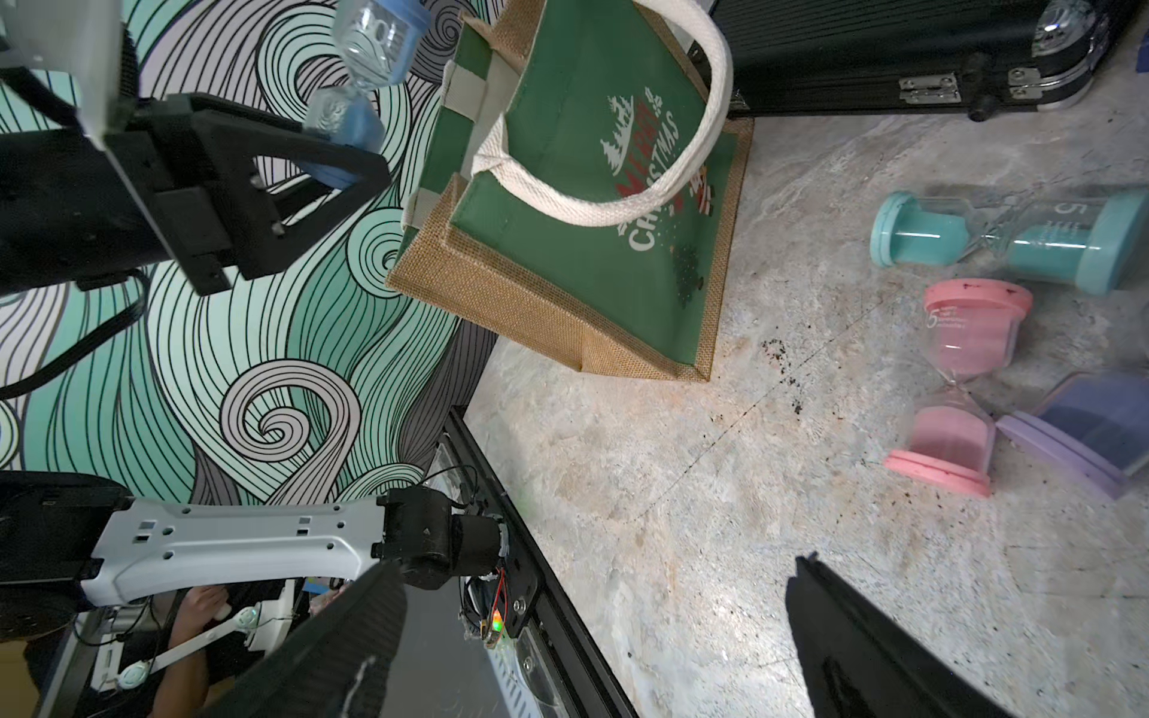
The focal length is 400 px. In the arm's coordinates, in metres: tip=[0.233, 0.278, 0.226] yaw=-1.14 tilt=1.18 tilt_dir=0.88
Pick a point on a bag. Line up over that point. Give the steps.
Bag: at (590, 206)
Where the gripper would land: (872, 598)
Offset right in the image ≈ -0.032 m
Offset up in the image ≈ 0.172 m
Image right, in the arm's axes = (cos(yaw), sin(yaw)) = (cos(-1.14), sin(-1.14)) = (0.418, -0.909)
Image up, in the arm's axes = (-sin(yaw), cos(yaw)) = (0.909, 0.418)
Move = offset right × image right + offset up × image up = -0.032 × (0.418, -0.909) + 0.172 × (0.909, 0.418) = (0.143, 0.101) m
New position = tip + move = (0.233, 0.278) + (0.143, 0.101) = (0.376, 0.379) m
Distance to move = √(0.143² + 0.101²) = 0.175 m
Lined up before the move (within 0.02 m)? 0.175 ≥ 0.02, so no
